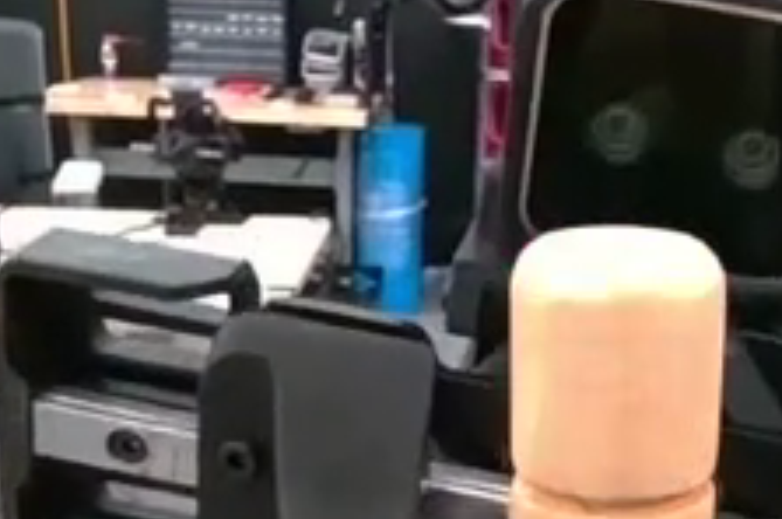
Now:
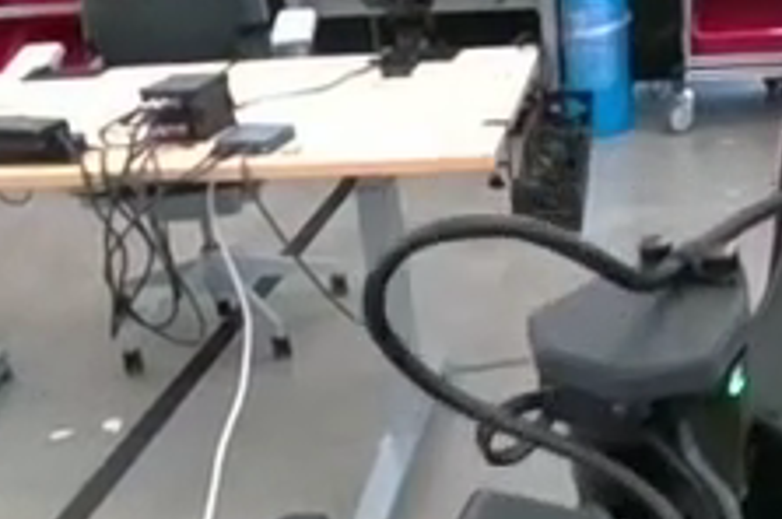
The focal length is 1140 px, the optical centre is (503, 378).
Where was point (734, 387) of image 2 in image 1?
moved
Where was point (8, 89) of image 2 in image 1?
out of view
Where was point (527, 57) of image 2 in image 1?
[319, 229]
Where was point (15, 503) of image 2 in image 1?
out of view
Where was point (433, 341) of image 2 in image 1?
hidden
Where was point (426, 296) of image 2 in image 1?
hidden
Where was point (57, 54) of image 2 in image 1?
out of view
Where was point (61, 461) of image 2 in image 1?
out of view
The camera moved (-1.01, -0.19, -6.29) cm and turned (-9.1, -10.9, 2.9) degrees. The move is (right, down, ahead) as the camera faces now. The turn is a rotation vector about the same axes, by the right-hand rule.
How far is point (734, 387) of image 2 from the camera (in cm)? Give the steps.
Same point in image 1: it moved, so can't triangulate
Estimated depth ≈ 33.7 cm
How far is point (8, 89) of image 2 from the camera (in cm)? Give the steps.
Same point in image 1: out of view, so can't triangulate
Estimated depth ≈ 233.7 cm
